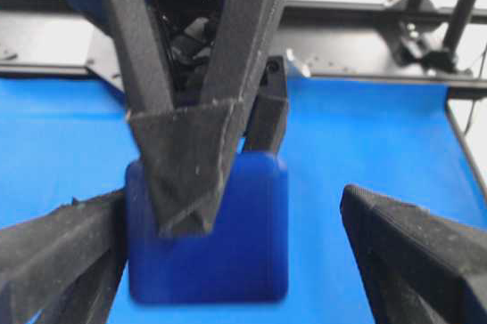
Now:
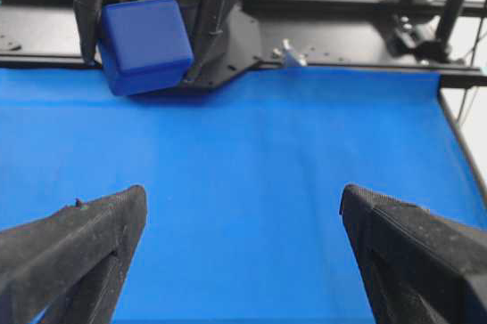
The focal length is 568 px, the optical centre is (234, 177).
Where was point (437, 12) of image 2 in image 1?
[444, 19]
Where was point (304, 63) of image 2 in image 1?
[308, 74]
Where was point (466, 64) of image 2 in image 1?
[474, 75]
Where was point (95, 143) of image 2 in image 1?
[92, 157]
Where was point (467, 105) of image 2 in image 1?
[474, 116]
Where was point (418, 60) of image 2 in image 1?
[425, 70]
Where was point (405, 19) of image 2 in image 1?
[411, 26]
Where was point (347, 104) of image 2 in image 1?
[352, 116]
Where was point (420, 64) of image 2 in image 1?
[427, 75]
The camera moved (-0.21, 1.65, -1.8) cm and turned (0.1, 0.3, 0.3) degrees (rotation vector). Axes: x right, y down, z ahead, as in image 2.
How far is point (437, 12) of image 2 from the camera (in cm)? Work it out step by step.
Same point in image 1: (444, 19)
Lens distortion: small
With the camera's turn undone = (444, 19) rotated by (-0.1, -0.3, -0.3) degrees = (440, 19)
Parallax in y = 19 - 12 = 7 px, too small to triangulate
Estimated depth ≈ 79.7 cm
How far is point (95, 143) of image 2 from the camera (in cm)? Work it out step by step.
Same point in image 1: (92, 157)
Lens distortion: small
With the camera's turn undone = (92, 157) rotated by (-0.1, -0.3, -0.3) degrees = (89, 159)
Parallax in y = 159 - 143 = 16 px
Pixels from centre = 159 - 177 = -18 px
Depth = (focal length * move down - pixels from centre * move ahead) / parallax = (568 * 1.65 - (-18) * (-1.8)) / 16 = (937.2 - 32.4) / 16 = 904.8 / 16 = 56.5 cm
